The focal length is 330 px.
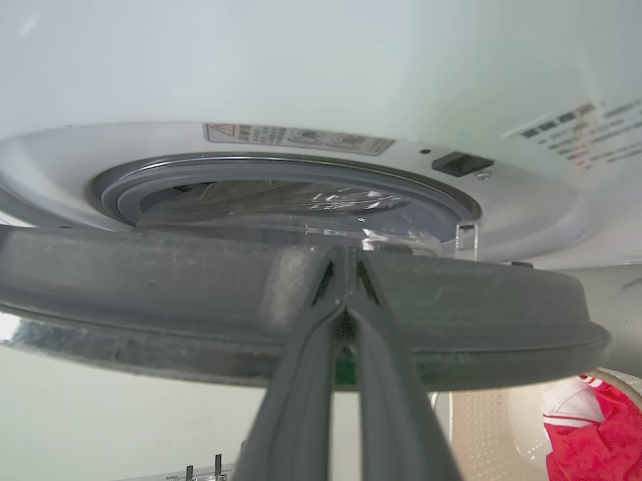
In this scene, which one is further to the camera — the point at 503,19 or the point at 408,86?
the point at 408,86

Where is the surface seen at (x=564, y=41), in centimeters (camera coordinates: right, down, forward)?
(5.2, -4.2, 6.5)

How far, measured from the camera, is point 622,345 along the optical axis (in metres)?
0.45

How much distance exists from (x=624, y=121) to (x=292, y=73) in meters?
0.10

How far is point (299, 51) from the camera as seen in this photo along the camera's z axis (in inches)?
3.00

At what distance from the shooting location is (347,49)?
2.94 inches

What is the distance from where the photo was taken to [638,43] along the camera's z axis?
6.3cm

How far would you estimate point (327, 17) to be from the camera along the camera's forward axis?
0.07m

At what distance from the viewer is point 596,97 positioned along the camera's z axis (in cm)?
8.3

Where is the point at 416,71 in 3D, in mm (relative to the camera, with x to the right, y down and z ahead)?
(24, -42, 80)

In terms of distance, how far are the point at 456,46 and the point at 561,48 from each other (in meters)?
0.02

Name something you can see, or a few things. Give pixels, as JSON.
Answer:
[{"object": "grey gasket", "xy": [116, 194]}]

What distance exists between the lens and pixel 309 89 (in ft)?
0.30

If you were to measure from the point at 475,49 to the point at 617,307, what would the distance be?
1.928 ft

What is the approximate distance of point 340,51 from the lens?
0.247 feet

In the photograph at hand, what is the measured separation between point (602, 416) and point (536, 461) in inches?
6.44
